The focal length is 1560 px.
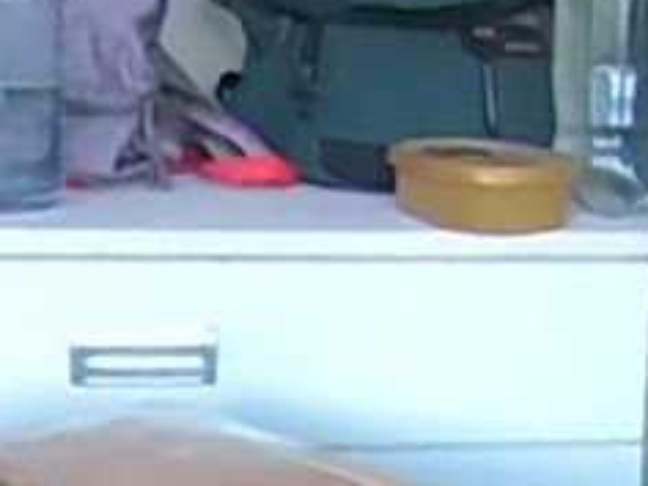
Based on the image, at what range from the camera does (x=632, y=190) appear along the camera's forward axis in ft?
4.011

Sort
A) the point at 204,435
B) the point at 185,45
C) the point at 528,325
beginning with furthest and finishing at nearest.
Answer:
the point at 185,45
the point at 528,325
the point at 204,435

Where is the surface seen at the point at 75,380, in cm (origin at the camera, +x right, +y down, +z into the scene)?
(-18.1, 10.1, 117.0)

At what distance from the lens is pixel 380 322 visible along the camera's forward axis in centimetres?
123.2

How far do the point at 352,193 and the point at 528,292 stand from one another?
206mm

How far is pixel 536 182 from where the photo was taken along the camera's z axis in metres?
1.193

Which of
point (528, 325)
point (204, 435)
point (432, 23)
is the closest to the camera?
point (204, 435)

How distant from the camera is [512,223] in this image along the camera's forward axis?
1.209 meters

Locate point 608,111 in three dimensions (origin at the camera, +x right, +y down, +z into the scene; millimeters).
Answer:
(229, -107, 1245)

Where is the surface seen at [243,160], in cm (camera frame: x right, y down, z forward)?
(-6.9, -7.1, 136.5)

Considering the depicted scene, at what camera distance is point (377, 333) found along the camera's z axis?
1.238m

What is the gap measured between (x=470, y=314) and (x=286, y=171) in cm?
22.7

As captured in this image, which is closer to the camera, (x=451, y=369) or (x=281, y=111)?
(x=451, y=369)

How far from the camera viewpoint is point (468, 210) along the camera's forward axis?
1.194 metres

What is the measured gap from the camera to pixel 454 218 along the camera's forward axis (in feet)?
3.936

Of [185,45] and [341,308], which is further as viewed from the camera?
[185,45]

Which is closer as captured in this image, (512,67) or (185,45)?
(512,67)

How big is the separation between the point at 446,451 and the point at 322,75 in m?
0.343

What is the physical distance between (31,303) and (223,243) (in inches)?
5.71

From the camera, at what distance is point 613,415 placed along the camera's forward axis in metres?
1.209

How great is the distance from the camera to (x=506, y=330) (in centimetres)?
121.0

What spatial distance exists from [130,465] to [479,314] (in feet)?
1.303

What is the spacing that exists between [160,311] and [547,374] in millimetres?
303
